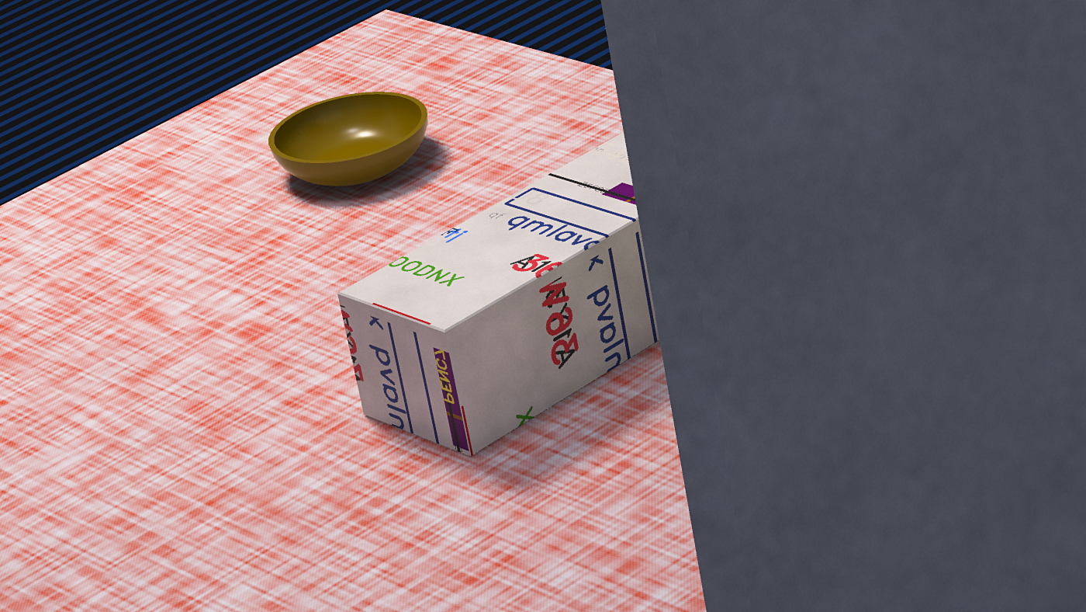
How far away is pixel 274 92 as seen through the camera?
1935 mm

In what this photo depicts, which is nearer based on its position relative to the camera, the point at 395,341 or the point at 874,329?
the point at 874,329

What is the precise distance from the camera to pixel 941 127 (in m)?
1.050

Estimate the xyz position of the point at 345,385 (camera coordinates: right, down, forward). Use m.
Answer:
(-0.090, 0.036, 1.618)

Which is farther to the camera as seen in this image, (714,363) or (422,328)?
(422,328)

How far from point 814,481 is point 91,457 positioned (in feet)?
2.030

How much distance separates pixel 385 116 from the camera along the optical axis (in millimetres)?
1847

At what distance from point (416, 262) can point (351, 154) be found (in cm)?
27.1

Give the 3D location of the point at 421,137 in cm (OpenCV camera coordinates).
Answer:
(-6.2, -8.6, 180.4)

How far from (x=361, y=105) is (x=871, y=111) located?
84.8cm

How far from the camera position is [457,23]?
4246 mm

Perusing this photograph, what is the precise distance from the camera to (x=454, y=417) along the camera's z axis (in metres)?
1.534

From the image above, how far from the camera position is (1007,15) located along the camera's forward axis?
3.474ft

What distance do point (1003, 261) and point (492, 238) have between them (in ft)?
1.714

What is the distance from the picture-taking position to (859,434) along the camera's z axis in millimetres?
1057

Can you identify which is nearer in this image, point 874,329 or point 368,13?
point 874,329

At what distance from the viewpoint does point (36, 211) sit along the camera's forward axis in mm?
1847
